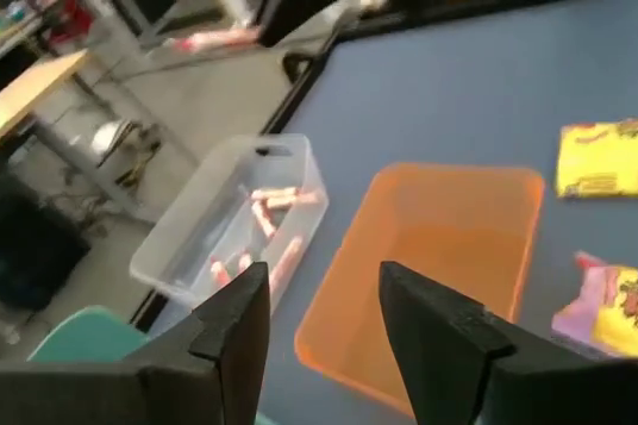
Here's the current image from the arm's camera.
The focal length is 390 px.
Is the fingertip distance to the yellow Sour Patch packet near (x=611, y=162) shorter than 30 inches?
Yes.
